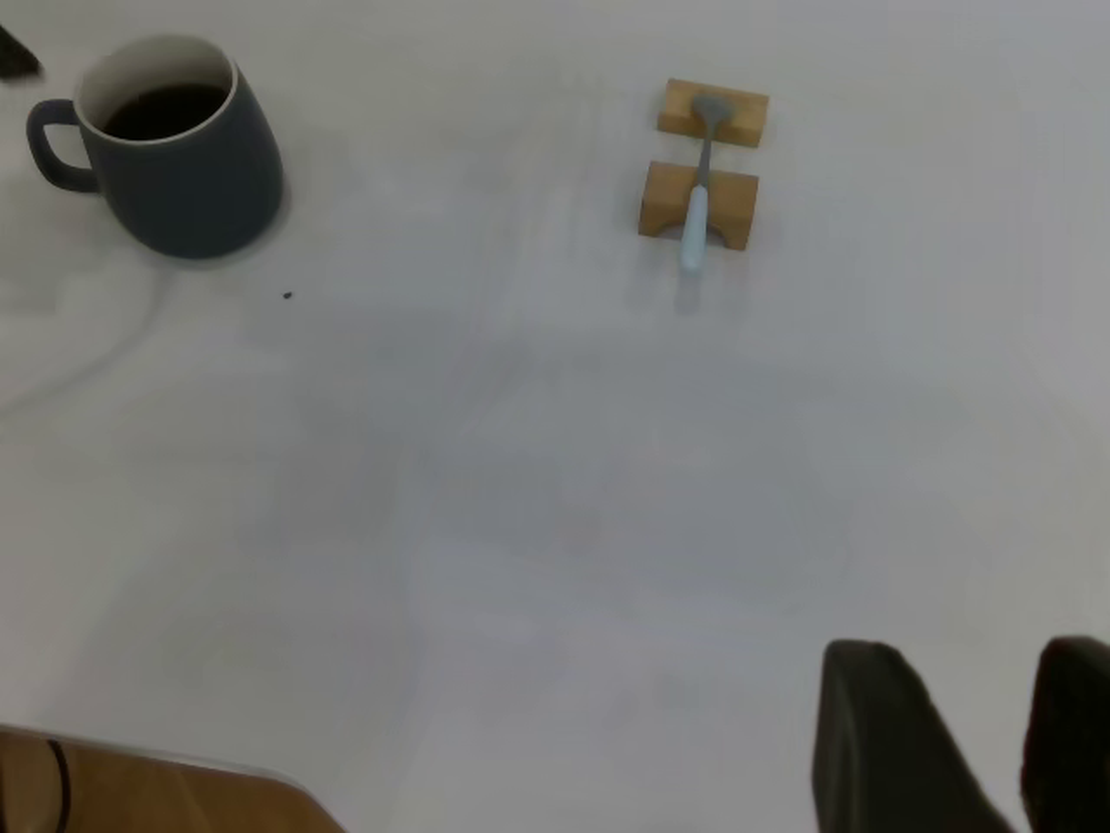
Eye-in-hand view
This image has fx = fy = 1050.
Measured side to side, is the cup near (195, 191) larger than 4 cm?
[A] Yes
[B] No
A
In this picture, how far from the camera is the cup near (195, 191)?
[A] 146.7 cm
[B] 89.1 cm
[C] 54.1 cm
C
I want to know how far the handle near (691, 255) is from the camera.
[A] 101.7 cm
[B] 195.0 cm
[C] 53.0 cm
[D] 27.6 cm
C
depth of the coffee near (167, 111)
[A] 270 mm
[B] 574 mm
B
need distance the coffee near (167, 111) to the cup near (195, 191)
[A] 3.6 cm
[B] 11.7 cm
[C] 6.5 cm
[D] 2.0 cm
C
